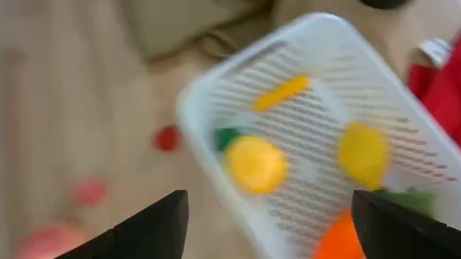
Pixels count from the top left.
Relative to the jaws, the side-to-side position of the yellow lemon is 7 millimetres left.
To bring the tool in line with the carrot, nudge it right.
The left/right gap between the gripper fingers and the yellow pepper measures 86 millimetres right.
In the gripper's frame, the carrot's up/down displacement from the approach line is 8 millimetres up.
